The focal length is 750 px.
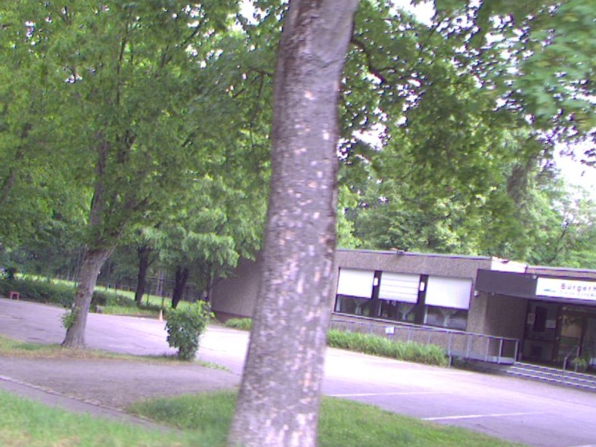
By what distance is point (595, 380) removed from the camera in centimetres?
2688

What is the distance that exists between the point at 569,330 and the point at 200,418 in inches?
1111

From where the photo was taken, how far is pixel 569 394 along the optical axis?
78.7ft

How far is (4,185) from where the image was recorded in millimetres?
19283

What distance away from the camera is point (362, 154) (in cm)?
1102

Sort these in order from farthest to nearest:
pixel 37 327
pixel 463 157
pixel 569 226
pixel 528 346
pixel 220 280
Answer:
pixel 569 226, pixel 220 280, pixel 528 346, pixel 37 327, pixel 463 157

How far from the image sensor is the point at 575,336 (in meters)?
36.2

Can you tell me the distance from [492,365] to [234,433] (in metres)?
20.6

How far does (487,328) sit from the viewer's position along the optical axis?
30.5 metres

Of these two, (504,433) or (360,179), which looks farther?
(504,433)

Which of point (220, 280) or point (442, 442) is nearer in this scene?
point (442, 442)

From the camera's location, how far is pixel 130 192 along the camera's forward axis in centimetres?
1525

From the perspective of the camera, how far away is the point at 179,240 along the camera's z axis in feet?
127

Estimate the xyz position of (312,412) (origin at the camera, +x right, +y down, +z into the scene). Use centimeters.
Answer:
(11, 135, 549)

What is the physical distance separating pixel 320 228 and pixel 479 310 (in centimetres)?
2632

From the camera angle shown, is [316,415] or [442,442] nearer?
[316,415]

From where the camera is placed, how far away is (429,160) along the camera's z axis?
11038 mm

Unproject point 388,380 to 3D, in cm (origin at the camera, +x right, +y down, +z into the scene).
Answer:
(260, 441, 2189)

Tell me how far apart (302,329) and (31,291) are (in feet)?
136

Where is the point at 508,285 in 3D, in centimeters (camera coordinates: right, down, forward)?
(790, 231, 2919)

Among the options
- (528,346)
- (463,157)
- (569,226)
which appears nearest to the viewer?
(463,157)

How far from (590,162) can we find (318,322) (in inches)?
206

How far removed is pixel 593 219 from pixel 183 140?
72092 mm
